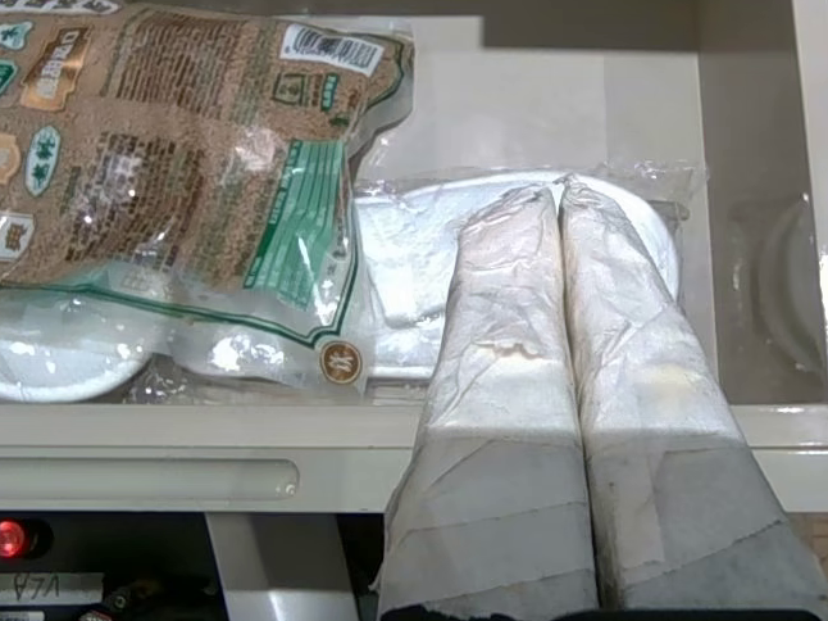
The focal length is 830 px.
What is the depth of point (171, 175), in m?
0.417
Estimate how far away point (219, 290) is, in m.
0.395
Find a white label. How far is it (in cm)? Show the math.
Location: (346, 53)
Opposite edges: (284, 40), (380, 58)
Span in pixels = √((380 - 284)² + (58 - 40)²) = 98 px
Real span ≈ 5.2 cm
Distance from the camera = focal length · real span / span in pixels = 830 · 5.2 / 98 = 44.0 cm
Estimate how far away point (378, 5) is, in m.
0.499
